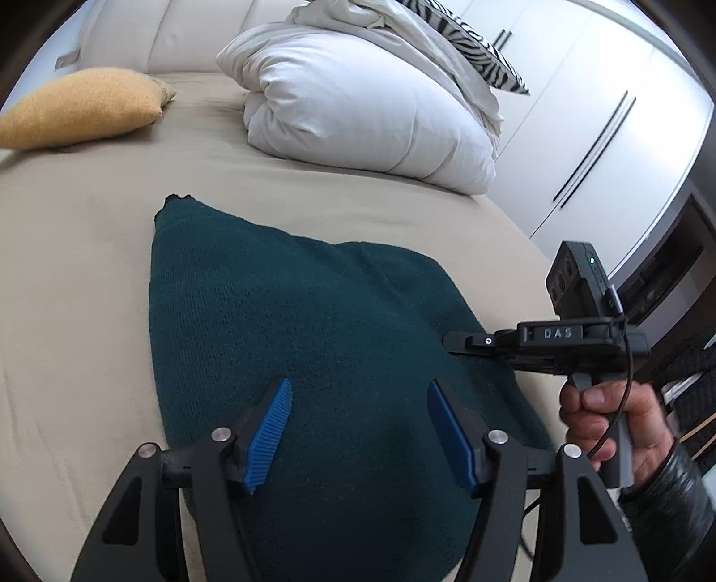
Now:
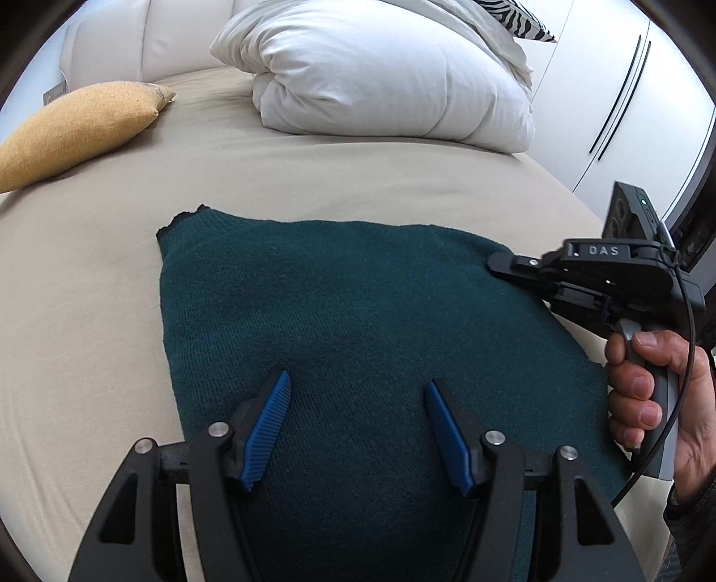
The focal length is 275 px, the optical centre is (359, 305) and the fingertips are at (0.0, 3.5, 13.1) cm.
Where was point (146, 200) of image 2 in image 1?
[143, 191]
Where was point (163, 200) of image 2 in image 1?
[158, 194]
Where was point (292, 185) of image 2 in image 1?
[264, 200]
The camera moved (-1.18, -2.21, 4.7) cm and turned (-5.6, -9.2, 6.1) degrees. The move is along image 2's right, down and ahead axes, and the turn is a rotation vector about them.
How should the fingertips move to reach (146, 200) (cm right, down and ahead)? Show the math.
Match in image 1: (143, 191)
Lens distortion: too large to triangulate
Depth ≈ 18.7 cm
Right of the camera ≈ -20.2 cm
Down from the camera ≈ -9.9 cm
Offset = (right, down, depth) - fingertips = (-20.2, -9.9, 18.7) - (0.0, 3.5, 13.1) = (-20.2, -13.4, 5.6) cm
Between the fingers? no
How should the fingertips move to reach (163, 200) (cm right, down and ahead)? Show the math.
Match in image 1: (158, 194)
Lens distortion: too large to triangulate
Depth ≈ 19.1 cm
Right of the camera ≈ -18.0 cm
Down from the camera ≈ -9.7 cm
Offset = (right, down, depth) - fingertips = (-18.0, -9.7, 19.1) - (0.0, 3.5, 13.1) = (-18.0, -13.2, 6.0) cm
Between the fingers? no
